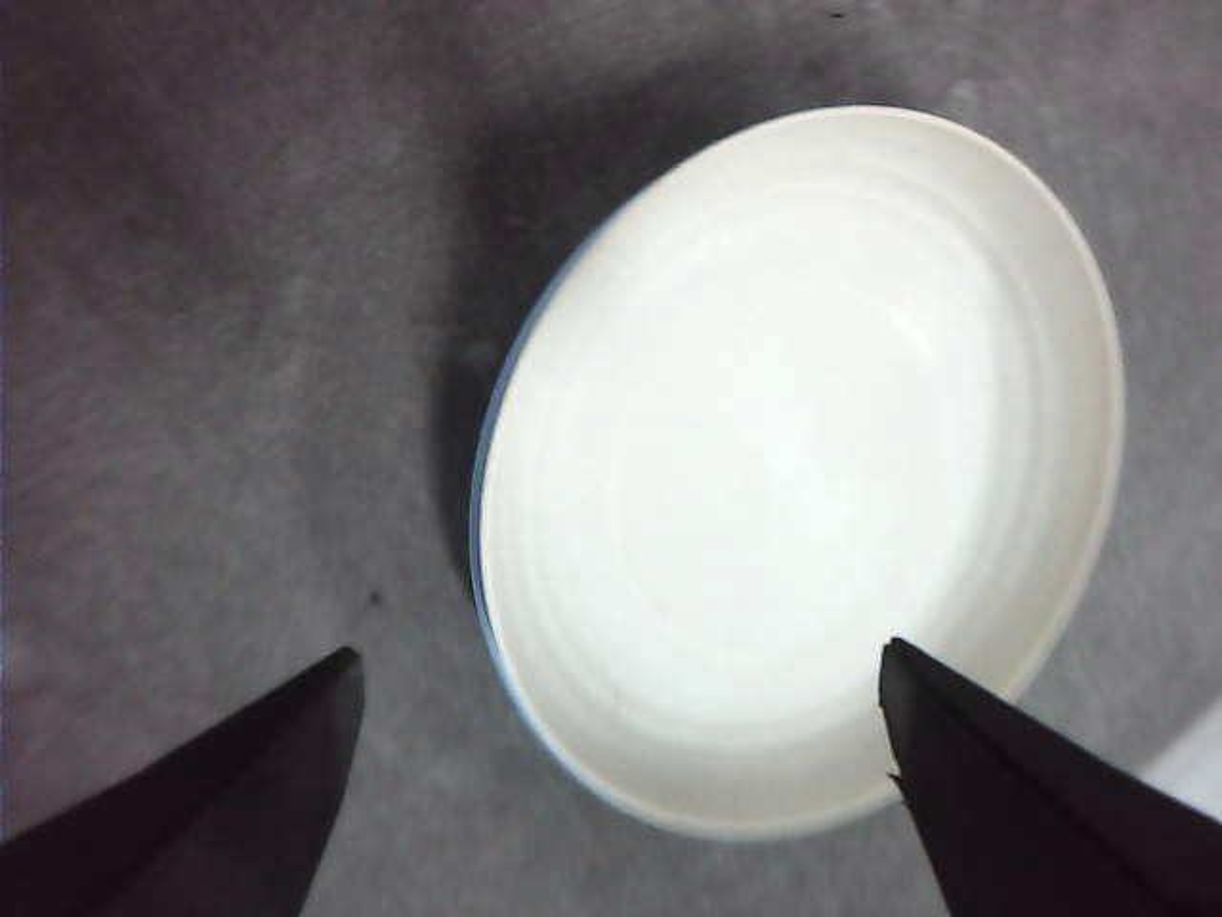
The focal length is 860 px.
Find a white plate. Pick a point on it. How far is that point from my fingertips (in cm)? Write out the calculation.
Where the fingertips would meet: pixel (632, 667), depth ≈ 12.3 cm
White plate: pixel (802, 459), depth ≈ 26.1 cm
Ahead = object depth - fingertip depth = 26.1 - 12.3 = 13.8 cm
Right of the fingertips ≈ 5.2 cm
Down from the fingertips ≈ -3.0 cm
Total distance = sqrt(ahead^2 + right^2 + down^2) = sqrt(13.8^2 + 5.2^2 + (-3.0)^2) = 15.0 cm
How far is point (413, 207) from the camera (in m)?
0.210
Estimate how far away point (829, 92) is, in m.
0.254
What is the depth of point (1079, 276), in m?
0.264
